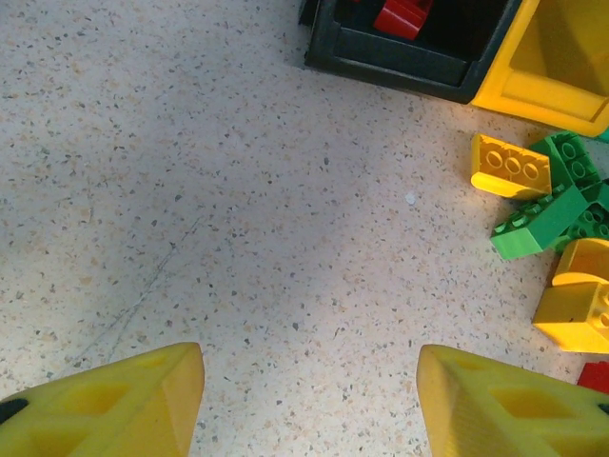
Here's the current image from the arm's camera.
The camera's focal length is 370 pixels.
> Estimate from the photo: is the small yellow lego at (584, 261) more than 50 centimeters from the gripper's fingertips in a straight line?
no
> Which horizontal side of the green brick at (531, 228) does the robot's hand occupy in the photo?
left
